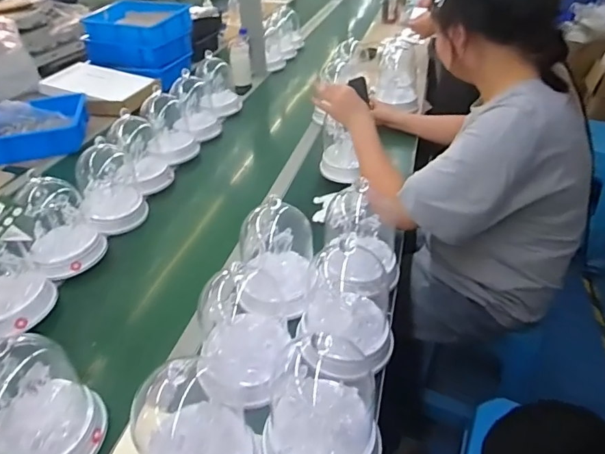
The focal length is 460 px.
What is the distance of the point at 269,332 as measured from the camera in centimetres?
72.4

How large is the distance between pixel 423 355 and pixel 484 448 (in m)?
0.44

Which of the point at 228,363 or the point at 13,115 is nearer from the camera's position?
the point at 228,363

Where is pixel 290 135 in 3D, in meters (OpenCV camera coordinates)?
(-0.054, -0.402, 1.968)

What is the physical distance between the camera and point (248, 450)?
581 millimetres

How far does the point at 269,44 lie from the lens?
201.9 cm

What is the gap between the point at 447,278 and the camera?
1102 mm

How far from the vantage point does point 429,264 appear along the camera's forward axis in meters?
1.15

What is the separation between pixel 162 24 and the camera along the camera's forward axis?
6.066ft

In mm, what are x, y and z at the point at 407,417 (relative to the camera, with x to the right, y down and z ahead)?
(284, 514, 1318)

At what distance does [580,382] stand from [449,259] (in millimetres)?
726

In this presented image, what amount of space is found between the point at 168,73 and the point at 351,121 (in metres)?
1.17

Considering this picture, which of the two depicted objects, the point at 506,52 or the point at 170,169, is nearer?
the point at 506,52

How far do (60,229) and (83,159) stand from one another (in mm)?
159

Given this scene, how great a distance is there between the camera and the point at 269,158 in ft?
6.45

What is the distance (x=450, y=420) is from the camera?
1258 mm

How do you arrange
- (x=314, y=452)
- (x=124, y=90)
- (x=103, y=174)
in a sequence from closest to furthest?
(x=314, y=452)
(x=103, y=174)
(x=124, y=90)

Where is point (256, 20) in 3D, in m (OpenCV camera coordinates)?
(-0.185, -0.824, 1.768)

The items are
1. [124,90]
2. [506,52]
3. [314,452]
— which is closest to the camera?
[314,452]

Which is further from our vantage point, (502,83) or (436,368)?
(436,368)

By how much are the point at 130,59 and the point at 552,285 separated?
5.546 feet

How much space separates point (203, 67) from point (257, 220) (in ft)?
3.17

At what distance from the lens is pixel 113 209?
1051 mm
